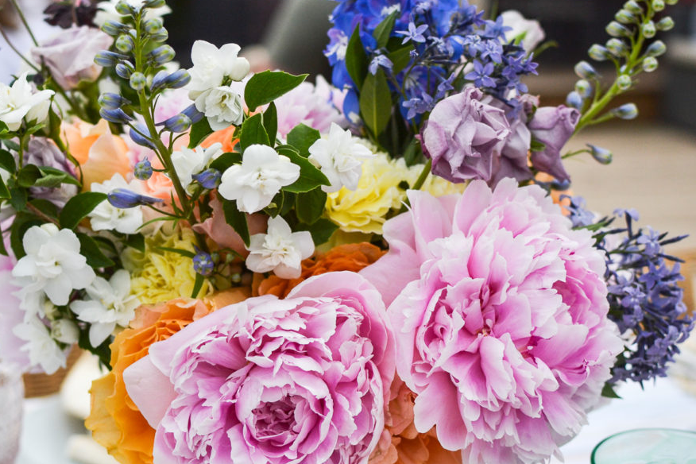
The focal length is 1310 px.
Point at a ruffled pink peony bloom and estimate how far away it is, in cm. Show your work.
Location: (498, 322)
Edges: (464, 192), (532, 463)
Span in the image = sqrt((532 - 464)^2 + (463 - 192)^2) = 279 px
Physical span: about 15.0 cm
Distance from the camera = focal length * physical span / span in the image = 1310 * 15.0 / 279 = 70.4 cm
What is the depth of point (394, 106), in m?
0.788
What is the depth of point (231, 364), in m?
0.701
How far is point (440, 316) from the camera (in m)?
0.696
